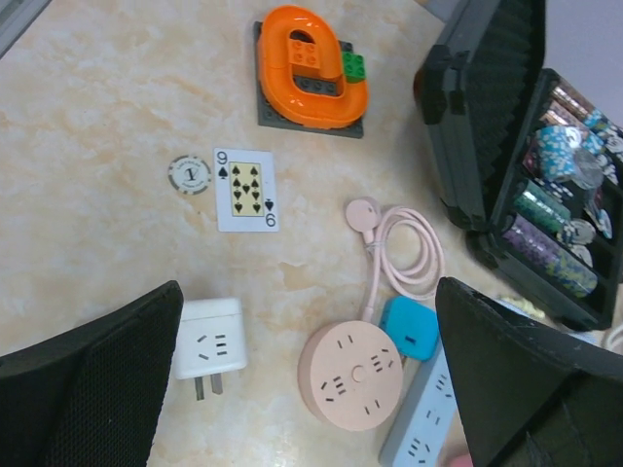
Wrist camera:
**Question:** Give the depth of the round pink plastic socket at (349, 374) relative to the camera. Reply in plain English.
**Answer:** Maybe 15.5 inches.

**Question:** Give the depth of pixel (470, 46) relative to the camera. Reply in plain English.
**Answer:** Maybe 13.9 inches.

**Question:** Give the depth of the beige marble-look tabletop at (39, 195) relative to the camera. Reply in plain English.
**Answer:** Maybe 13.9 inches.

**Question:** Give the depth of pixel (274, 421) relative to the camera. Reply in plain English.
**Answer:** Maybe 15.2 inches.

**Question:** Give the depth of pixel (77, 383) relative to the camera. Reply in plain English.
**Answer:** Maybe 3.1 inches.

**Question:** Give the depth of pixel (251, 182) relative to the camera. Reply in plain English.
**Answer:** Maybe 17.1 inches.

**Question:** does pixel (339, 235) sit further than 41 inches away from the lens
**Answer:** no

